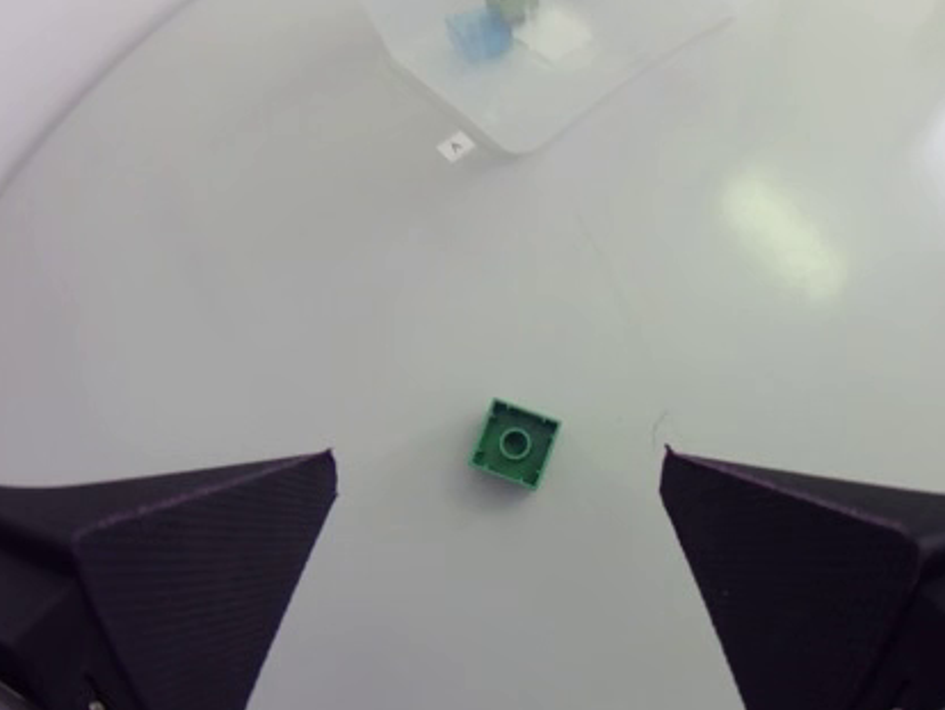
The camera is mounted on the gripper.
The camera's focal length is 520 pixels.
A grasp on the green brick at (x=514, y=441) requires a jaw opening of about 3.1 centimeters.
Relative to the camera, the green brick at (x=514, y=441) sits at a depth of 22.3 centimeters.
